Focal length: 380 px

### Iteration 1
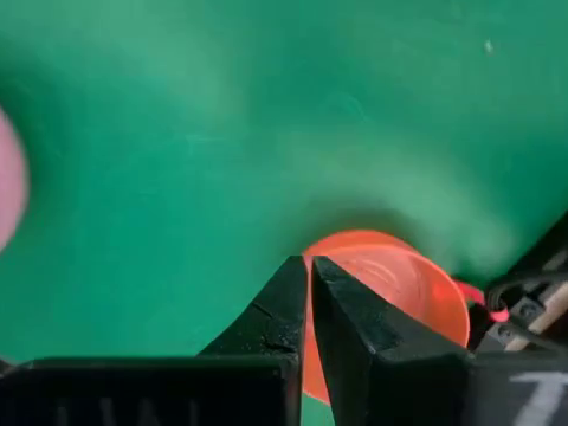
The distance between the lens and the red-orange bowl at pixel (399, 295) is 254 mm.
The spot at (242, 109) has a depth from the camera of 229 mm.

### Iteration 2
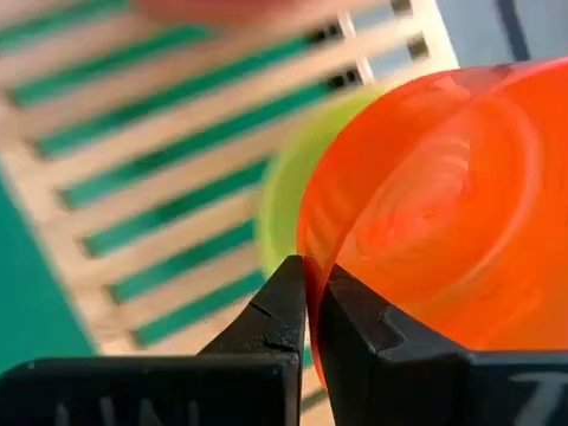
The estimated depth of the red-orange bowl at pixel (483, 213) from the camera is 146 mm.

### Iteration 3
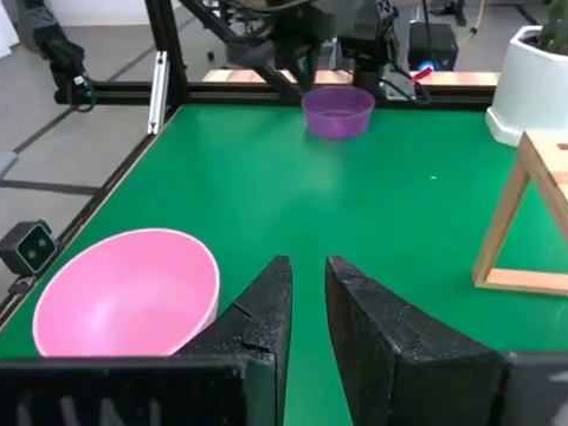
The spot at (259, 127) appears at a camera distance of 683 mm.
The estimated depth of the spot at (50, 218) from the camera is 2026 mm.

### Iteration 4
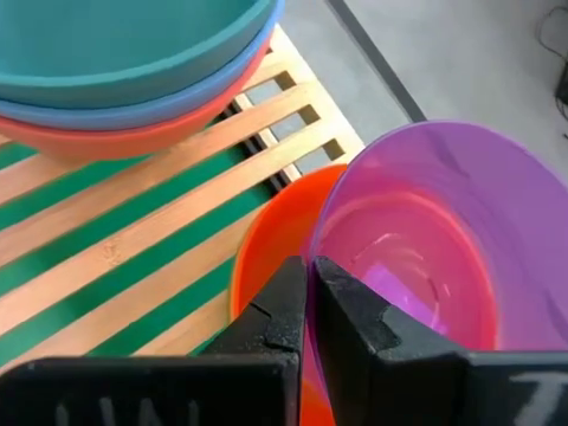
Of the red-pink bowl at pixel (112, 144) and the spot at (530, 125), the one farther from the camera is the spot at (530, 125).
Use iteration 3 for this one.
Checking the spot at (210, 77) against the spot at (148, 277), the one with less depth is the spot at (148, 277).
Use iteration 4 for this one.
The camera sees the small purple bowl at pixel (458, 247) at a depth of 167 mm.
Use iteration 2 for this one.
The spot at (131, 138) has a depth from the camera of 195 mm.
